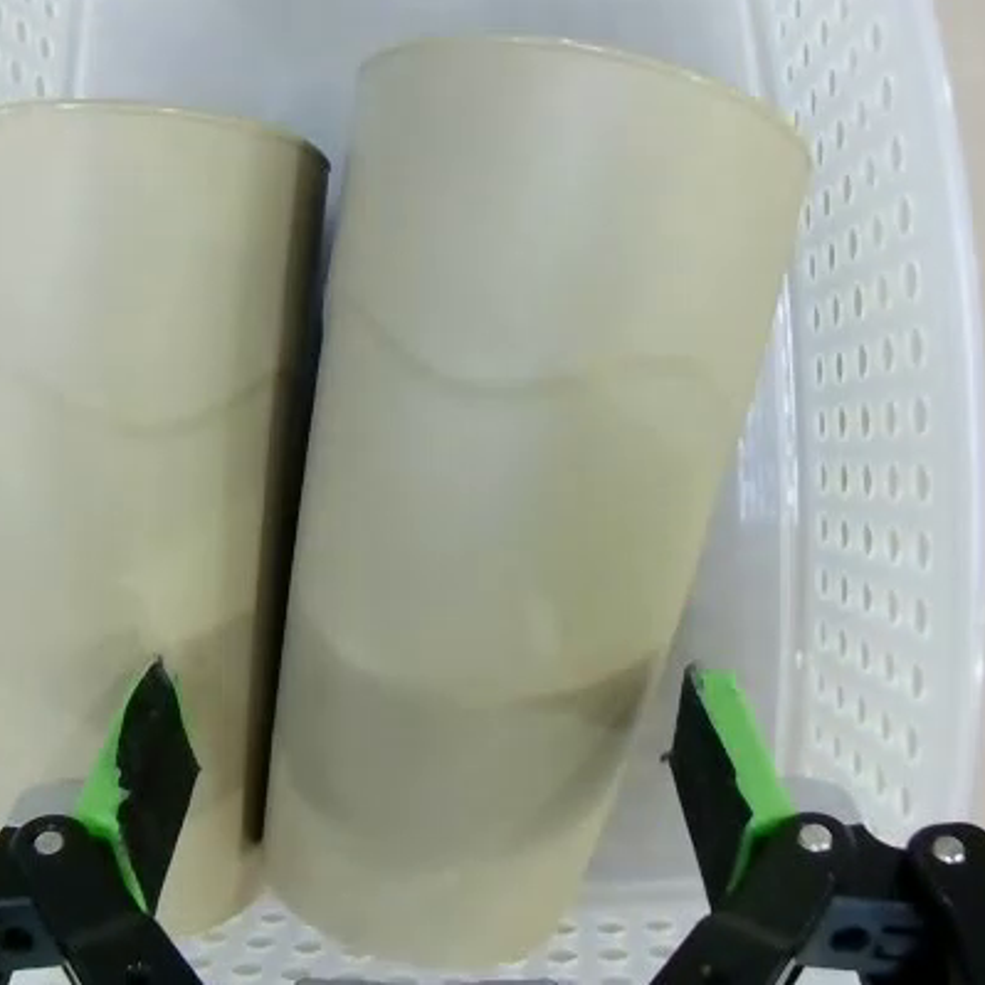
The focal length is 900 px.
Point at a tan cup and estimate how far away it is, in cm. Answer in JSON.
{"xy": [571, 218], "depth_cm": 12.1}
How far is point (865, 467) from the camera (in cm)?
17.1
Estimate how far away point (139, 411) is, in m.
0.138
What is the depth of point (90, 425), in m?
0.136
